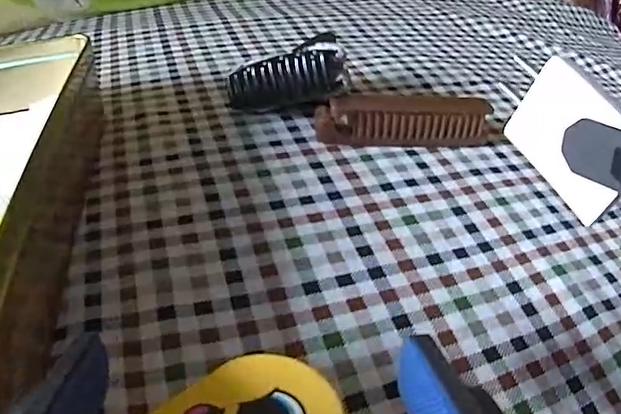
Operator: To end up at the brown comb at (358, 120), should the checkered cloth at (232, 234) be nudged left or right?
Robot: Right
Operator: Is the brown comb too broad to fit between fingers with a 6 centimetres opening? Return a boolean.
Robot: False
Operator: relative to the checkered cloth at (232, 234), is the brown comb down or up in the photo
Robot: Up
